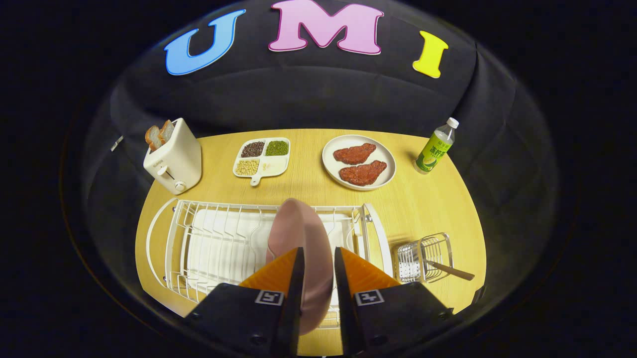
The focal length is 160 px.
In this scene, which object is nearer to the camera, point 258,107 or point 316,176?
point 316,176

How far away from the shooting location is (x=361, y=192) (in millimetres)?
372

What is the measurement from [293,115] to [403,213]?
0.472 meters

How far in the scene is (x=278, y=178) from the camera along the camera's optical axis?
15.12 inches

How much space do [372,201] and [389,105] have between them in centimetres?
41.7

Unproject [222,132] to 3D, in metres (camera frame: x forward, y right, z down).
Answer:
(0.500, -0.375, -0.228)

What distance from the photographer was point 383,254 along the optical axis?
17.7 cm

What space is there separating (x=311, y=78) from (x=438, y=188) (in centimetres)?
52.7

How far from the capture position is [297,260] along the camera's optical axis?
0.117 metres

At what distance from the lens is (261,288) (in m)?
0.075

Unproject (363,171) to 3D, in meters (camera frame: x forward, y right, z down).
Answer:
(0.391, 0.100, -0.038)

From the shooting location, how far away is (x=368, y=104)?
18.99 inches

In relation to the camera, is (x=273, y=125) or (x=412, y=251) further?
(x=273, y=125)

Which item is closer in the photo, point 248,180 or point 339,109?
point 248,180

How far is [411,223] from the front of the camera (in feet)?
1.077

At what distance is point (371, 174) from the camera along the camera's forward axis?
0.387 m

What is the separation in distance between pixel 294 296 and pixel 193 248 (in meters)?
0.332

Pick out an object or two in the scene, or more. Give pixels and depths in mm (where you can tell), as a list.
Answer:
- bottle [435,146]: 333 mm
- white dish rack [219,238]: 272 mm
- spoon [450,270]
- table [428,209]: 353 mm
- toaster [174,156]
- wire basket [419,257]
